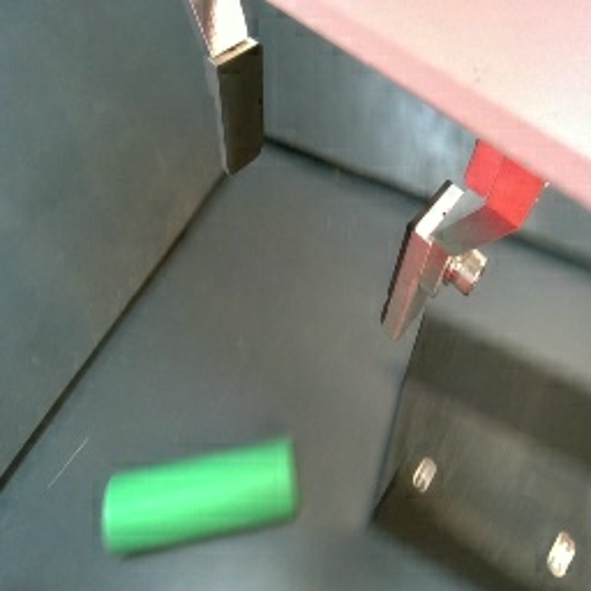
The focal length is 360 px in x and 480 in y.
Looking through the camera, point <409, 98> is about 33.3 centimeters away.
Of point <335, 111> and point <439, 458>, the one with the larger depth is point <335, 111>.
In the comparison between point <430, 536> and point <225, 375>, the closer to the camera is point <430, 536>.
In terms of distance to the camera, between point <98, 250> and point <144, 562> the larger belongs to point <98, 250>.
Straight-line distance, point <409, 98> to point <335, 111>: 6.9 centimeters.
